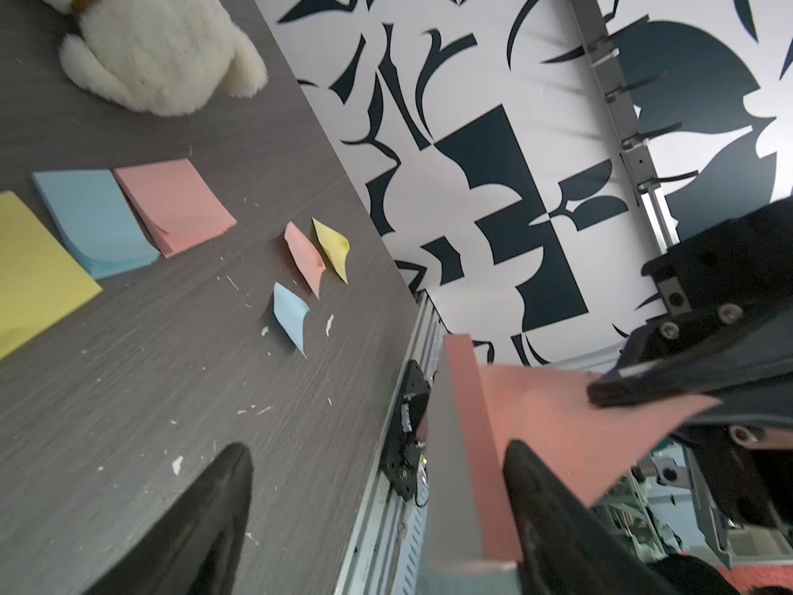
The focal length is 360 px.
Is the pink page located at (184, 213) closer to the image's right edge than to its left edge?
No.
Suppose the image is cut in two down the middle and only the left piece is saved. Is the white plush toy in the saved piece?
Yes.
If you had to point to where the pink page isn't, would you point left or right of centre?
Right.
